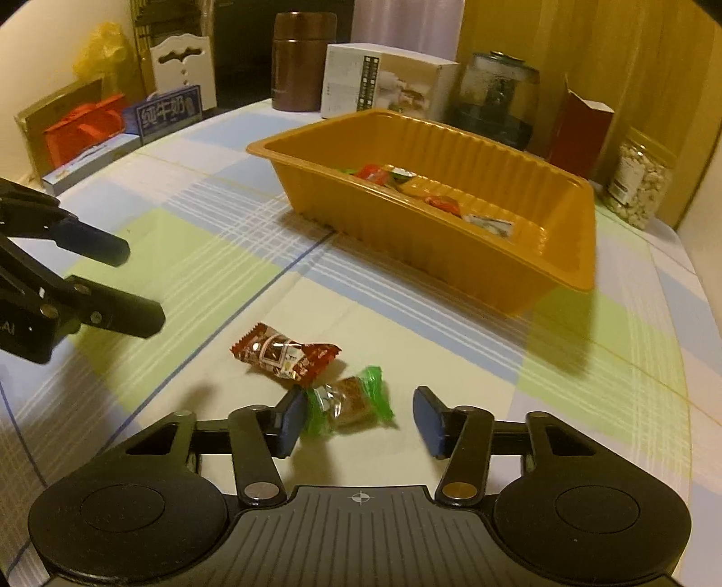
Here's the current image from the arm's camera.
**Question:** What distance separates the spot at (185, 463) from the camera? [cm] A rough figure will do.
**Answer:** Maybe 6 centimetres.

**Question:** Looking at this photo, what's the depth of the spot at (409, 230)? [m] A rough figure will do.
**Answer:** About 0.21 metres from the camera.

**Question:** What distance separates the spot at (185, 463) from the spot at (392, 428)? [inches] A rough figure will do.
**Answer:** Looks like 5 inches.

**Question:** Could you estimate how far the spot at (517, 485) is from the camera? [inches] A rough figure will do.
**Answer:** 2 inches.

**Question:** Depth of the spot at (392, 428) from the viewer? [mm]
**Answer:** Roughly 162 millimetres.

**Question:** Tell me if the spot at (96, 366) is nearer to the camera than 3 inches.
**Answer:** no

